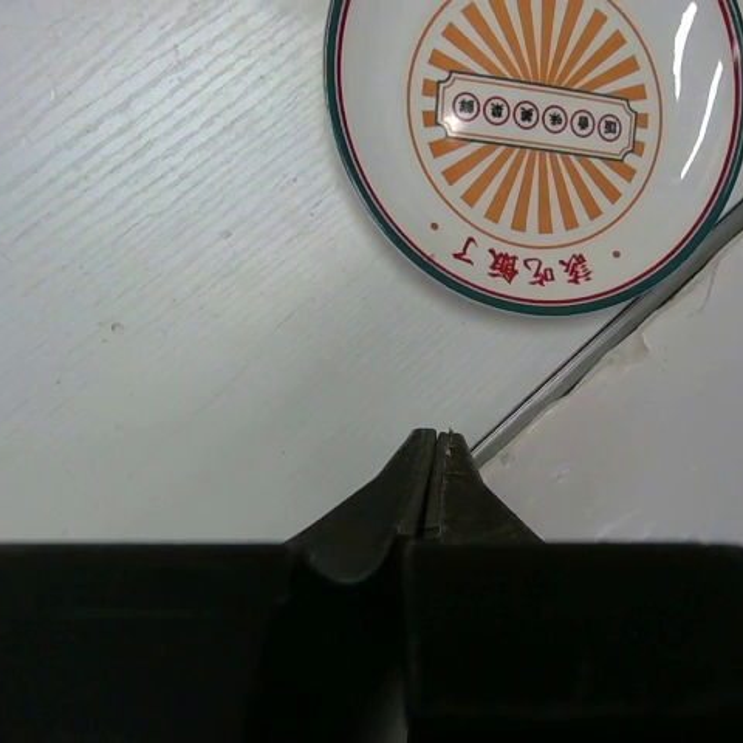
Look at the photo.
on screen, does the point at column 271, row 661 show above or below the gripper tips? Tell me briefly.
The point at column 271, row 661 appears below the gripper tips in the 2D image.
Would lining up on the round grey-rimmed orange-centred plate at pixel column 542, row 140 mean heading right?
Yep.
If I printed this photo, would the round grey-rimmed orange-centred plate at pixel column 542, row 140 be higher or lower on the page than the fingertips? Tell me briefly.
In the photo, the round grey-rimmed orange-centred plate at pixel column 542, row 140 appears higher than the fingertips.
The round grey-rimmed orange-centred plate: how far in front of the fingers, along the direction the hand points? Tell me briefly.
The round grey-rimmed orange-centred plate: 15.4 cm.
